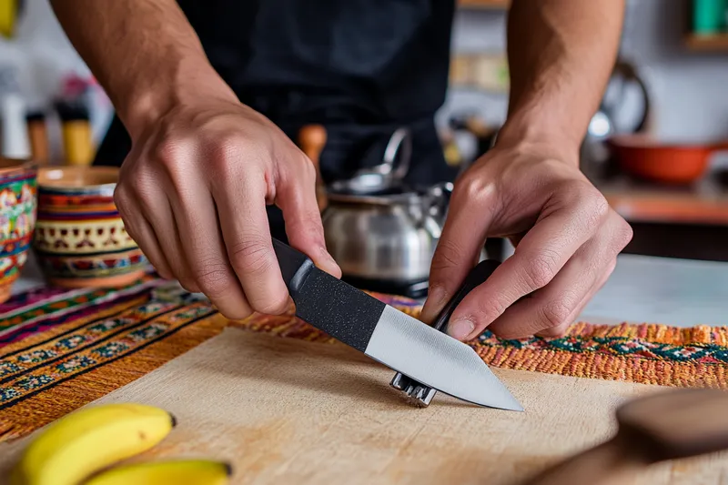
<question>For a 0.2 meters opening, is the patterned ceramic bowl at pixel (84, 229) narrow enough?
(A) Yes
(B) No</question>
<answer>(A) Yes</answer>
<question>How far from the red bowl at pixel (662, 158) is the patterned ceramic bowl at pixel (84, 229)?
(A) 0.707 meters
(B) 0.448 meters
(C) 1.116 meters</question>
<answer>(C) 1.116 meters</answer>
<question>Would you mind estimating how wide the stainless steel kettle is?
(A) 0.654 meters
(B) 0.384 meters
(C) 0.132 meters
(D) 0.225 meters</question>
<answer>(C) 0.132 meters</answer>
<question>Which object, the red bowl at pixel (662, 158) or the patterned ceramic bowl at pixel (84, 229), has more distance to the camera?
(A) the patterned ceramic bowl
(B) the red bowl</question>
<answer>(B) the red bowl</answer>
